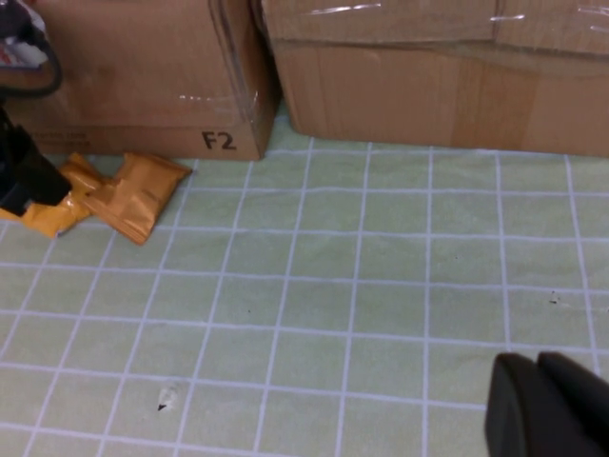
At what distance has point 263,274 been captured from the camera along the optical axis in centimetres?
40.6

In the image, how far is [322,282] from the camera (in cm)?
39.6

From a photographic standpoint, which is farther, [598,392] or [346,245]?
[346,245]

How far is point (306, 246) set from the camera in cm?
41.5

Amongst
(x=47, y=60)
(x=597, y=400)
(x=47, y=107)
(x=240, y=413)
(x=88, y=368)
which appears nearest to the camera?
(x=597, y=400)

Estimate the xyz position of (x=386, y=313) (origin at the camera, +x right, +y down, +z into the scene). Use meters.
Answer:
(0.055, 0.047, 0.375)

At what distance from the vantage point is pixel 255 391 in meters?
0.357

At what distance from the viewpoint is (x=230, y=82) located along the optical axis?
0.399 metres

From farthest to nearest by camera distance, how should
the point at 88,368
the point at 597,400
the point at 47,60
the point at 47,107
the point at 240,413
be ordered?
the point at 47,107, the point at 47,60, the point at 88,368, the point at 240,413, the point at 597,400

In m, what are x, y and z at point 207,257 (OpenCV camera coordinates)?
(-0.069, 0.011, 0.422)

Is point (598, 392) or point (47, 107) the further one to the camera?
point (47, 107)

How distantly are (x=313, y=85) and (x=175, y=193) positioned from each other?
14.0 centimetres

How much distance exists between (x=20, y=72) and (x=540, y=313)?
0.400 metres

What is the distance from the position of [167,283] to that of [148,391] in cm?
8.0

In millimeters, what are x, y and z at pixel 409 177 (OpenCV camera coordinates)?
(81, -49, 438)

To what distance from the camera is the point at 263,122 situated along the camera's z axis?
0.460 m

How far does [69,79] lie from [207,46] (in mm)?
121

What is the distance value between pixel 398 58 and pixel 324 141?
10.6cm

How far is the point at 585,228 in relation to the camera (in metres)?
0.390

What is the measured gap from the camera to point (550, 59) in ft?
1.171

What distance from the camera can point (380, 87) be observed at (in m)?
0.411

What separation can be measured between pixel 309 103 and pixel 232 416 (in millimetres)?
235

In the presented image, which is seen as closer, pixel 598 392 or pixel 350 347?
pixel 598 392
